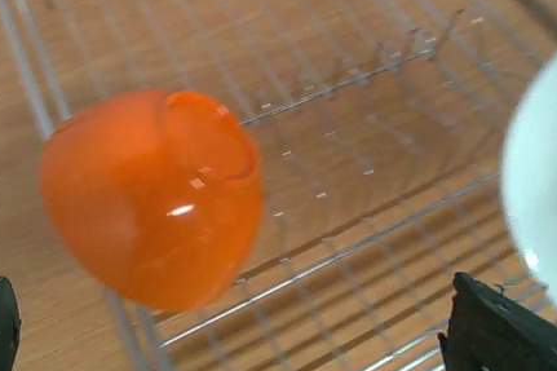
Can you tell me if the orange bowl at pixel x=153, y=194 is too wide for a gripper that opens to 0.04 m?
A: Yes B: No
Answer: A
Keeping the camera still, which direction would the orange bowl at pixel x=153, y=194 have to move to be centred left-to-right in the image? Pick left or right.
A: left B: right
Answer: B
